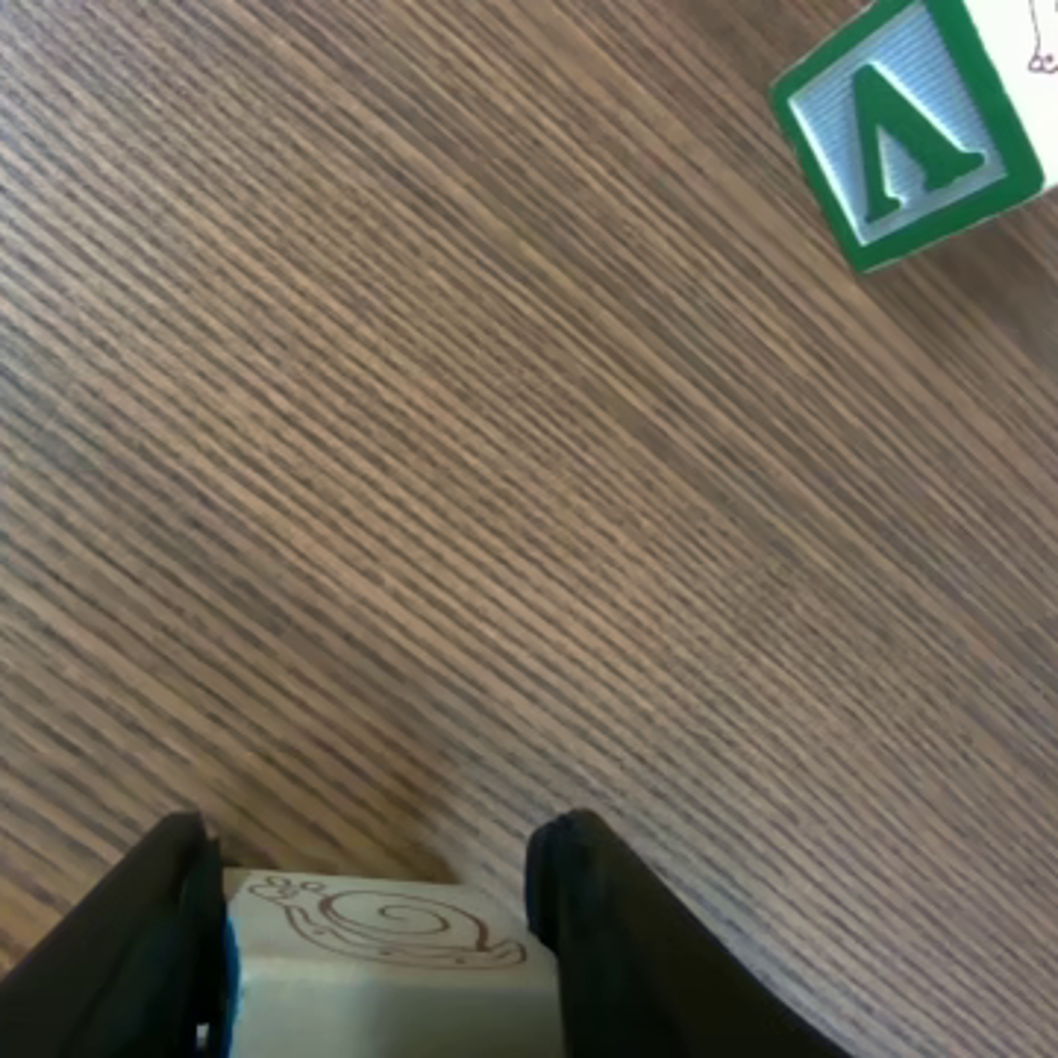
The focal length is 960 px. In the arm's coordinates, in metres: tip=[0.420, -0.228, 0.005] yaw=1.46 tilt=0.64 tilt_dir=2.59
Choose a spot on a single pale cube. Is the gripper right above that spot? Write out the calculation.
Single pale cube: at (386, 947)
Spot straight below the gripper: (379, 869)
Error right in the image ≈ -0.003 m
Error up in the image ≈ -0.003 m
Image right, in the arm's axes = (cos(yaw), sin(yaw)) = (cos(1.46), sin(1.46)) = (0.111, 0.994)
Image up, in the arm's axes = (-sin(yaw), cos(yaw)) = (-0.994, 0.111)
Move = error right * image right + error up * image up = -0.003 * (0.111, 0.994) + (-0.003) * (-0.994, 0.111) = (0.003, -0.003) m
Goal = tip + move = (0.420, -0.228) + (0.003, -0.003) = (0.423, -0.231) m
Distance to move = sqrt(0.003^2 + (-0.003)^2) = 0.004 m
Lined up (within 0.02 m)? 0.004 < 0.02, so yes
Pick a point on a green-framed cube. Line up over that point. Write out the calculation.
Green-framed cube: at (906, 133)
Spot straight below the gripper: (379, 869)
Error right in the image ≈ 0.067 m
Error up in the image ≈ 0.087 m
Image right, in the arm's axes = (cos(yaw), sin(yaw)) = (cos(1.46), sin(1.46)) = (0.111, 0.994)
Image up, in the arm's axes = (-sin(yaw), cos(yaw)) = (-0.994, 0.111)
Move = error right * image right + error up * image up = 0.067 * (0.111, 0.994) + 0.087 * (-0.994, 0.111) = (-0.079, 0.076) m
Goal = tip + move = (0.420, -0.228) + (-0.079, 0.076) = (0.341, -0.152) m
Distance to move = sqrt((-0.079)^2 + 0.076^2) = 0.110 m
Lined up to begin with (within 0.02 m)? 0.110 >= 0.02, so no
